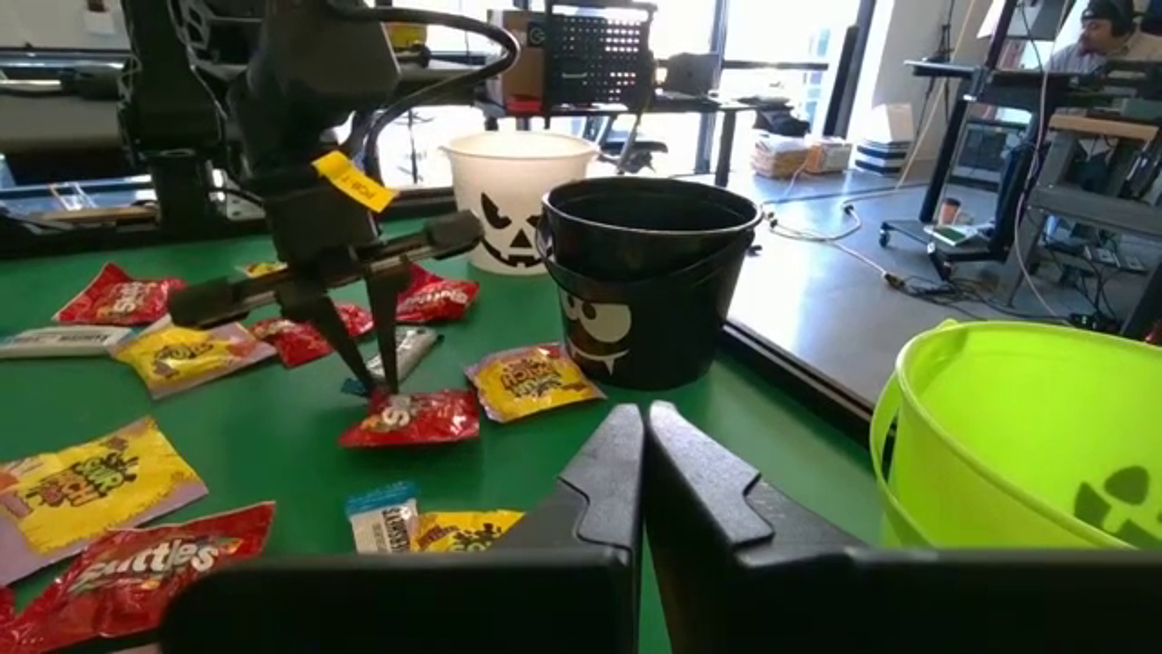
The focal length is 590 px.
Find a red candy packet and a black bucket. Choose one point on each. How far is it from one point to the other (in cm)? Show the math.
Red candy packet: pixel (122, 300), depth ≈ 47.0 cm
Black bucket: pixel (696, 217), depth ≈ 44.9 cm
Gap in the image plane ≈ 46.0 cm
Depth gap = 47.0 − 44.9 = 2.1 cm
Straight-line distance = √(gap in the image plane² + depth gap²) = √(46.0² + 2.1²) = 46.0 cm
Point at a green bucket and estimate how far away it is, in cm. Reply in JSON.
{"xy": [1023, 402], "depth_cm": 25.6}
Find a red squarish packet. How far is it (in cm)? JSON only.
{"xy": [102, 602], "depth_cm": 22.4}
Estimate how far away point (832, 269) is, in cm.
315.4
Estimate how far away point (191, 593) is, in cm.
3.5
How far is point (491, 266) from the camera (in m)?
0.58
